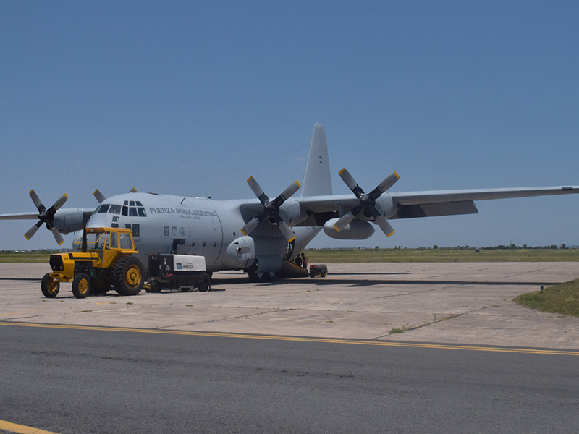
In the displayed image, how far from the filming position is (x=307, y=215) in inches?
1321

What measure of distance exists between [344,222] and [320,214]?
20.2ft

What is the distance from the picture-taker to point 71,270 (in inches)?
834

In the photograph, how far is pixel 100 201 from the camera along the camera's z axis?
3162 cm

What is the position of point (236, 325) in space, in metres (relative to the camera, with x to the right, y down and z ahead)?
(-1.24, 2.53, 13.02)

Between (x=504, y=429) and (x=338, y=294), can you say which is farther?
(x=338, y=294)

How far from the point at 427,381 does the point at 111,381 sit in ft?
13.3

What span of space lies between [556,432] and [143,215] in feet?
72.4

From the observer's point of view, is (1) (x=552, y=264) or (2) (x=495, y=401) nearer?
(2) (x=495, y=401)

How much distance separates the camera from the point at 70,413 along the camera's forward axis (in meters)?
5.73

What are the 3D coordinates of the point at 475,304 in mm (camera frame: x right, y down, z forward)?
(5810, 2754, 17430)

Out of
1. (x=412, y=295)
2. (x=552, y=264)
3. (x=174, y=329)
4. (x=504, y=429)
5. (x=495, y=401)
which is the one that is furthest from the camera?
(x=552, y=264)

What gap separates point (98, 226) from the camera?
23213 mm

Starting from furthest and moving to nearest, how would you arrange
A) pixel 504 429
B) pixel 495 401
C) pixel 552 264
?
pixel 552 264 > pixel 495 401 > pixel 504 429

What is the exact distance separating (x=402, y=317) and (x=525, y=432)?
9.31 m

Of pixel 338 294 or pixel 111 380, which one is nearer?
pixel 111 380

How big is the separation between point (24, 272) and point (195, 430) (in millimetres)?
46270

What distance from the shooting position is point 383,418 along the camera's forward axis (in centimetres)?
557

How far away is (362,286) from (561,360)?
18815 millimetres

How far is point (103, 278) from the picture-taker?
871 inches

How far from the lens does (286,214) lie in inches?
1246

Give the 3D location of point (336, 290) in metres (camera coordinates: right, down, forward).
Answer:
(2.11, 3.27, 24.78)

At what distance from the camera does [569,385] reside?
22.2ft
